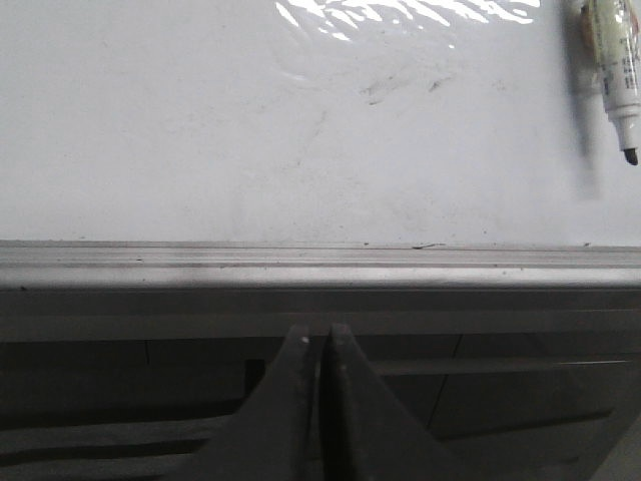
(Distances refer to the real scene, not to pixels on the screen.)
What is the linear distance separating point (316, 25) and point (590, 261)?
0.544 feet

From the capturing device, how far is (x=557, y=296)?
0.746 feet

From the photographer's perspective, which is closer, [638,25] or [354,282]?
[354,282]

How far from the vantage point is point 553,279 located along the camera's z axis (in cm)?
22.3

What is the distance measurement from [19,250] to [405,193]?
6.36 inches

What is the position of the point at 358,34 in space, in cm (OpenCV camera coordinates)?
(1.7, -8.5, 22.7)

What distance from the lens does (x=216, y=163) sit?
0.21 m

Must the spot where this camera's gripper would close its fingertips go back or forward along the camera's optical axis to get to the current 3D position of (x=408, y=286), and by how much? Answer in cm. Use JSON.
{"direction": "forward", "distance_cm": 9.8}

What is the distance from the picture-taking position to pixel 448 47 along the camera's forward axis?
233 millimetres

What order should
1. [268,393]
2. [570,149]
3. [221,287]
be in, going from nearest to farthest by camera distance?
[268,393], [221,287], [570,149]

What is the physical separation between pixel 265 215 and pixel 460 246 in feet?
0.29

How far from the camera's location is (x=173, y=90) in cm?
21.2

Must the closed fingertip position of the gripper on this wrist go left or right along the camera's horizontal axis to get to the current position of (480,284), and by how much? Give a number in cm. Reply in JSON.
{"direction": "right", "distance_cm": 7.1}

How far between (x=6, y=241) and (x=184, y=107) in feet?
0.29

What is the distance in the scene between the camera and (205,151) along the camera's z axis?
0.696 feet

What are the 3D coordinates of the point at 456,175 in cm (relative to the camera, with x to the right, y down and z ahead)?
(6.2, -2.1, 22.8)

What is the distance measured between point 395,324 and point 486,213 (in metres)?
0.07

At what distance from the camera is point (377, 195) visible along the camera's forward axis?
0.726 ft

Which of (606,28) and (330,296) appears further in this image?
(606,28)

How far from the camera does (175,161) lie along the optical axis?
0.21 meters

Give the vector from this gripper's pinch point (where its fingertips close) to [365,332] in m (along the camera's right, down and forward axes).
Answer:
(0.021, 0.018, 0.110)

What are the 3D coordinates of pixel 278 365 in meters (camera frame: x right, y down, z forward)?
(-0.008, 0.027, 0.093)

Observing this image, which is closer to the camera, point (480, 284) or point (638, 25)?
point (480, 284)

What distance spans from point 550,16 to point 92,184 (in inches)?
8.80

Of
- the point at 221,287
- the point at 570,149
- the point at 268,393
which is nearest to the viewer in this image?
the point at 268,393

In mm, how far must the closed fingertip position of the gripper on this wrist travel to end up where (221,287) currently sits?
95

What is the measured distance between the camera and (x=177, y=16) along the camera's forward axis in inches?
8.47
